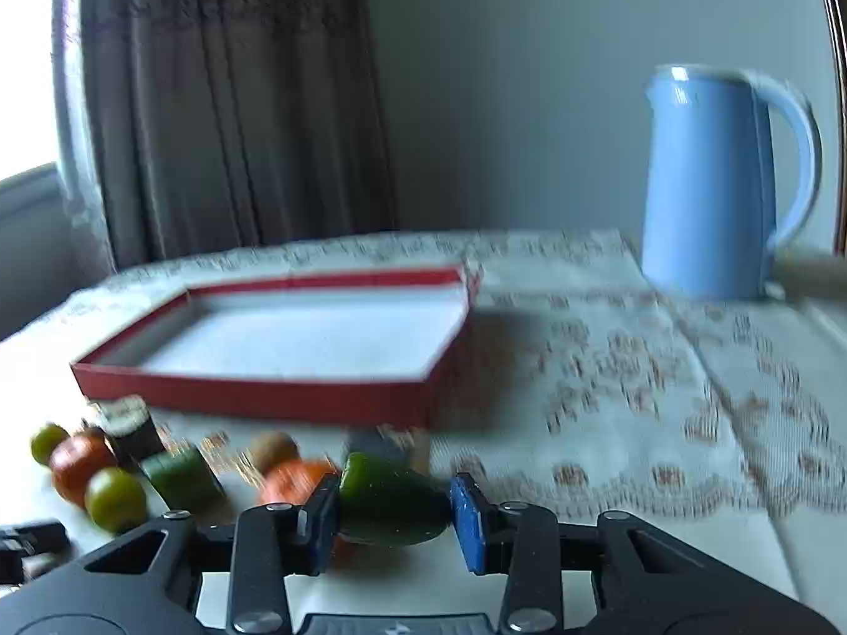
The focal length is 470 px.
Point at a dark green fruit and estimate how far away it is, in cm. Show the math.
Pixel: (387, 505)
Edge pixels: (389, 546), (399, 466)
Size in the image = sqrt((399 - 389)^2 + (546 - 466)^2) = 81 px
Physical size: about 2.2 cm
Distance from the camera = focal length * physical size / size in the image = 470 * 2.2 / 81 = 12.8 cm
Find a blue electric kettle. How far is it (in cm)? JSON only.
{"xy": [710, 232], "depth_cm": 35.6}
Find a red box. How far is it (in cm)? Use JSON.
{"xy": [353, 348], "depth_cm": 36.5}
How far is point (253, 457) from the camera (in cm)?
23.5
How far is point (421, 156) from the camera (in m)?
1.255
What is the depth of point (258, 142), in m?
0.987
